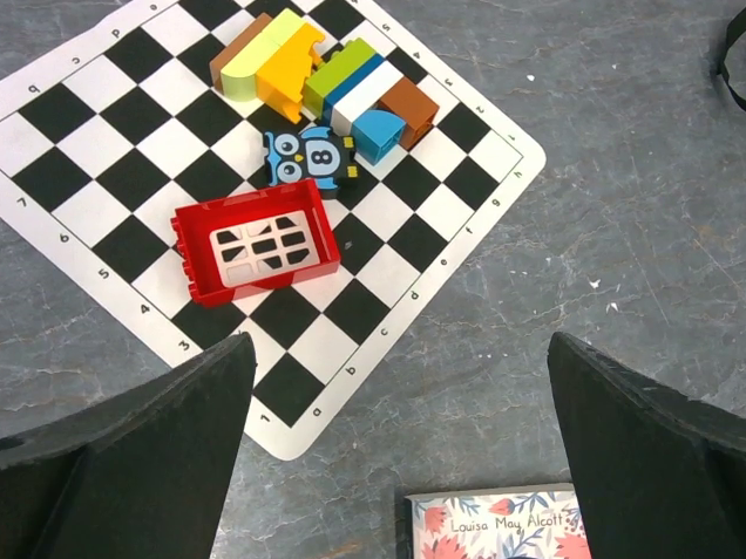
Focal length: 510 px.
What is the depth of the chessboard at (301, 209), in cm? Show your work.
Actual span ≈ 33.3 cm
Edges: (93, 27), (419, 312)
Apparent span = √((419 - 93)² + (312 - 27)²) = 433 px
Depth = focal length · actual span / apparent span = 510 · 33.3 / 433 = 39.2 cm
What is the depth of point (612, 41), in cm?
51.1
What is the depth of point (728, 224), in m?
0.48
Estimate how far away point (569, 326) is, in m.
0.42
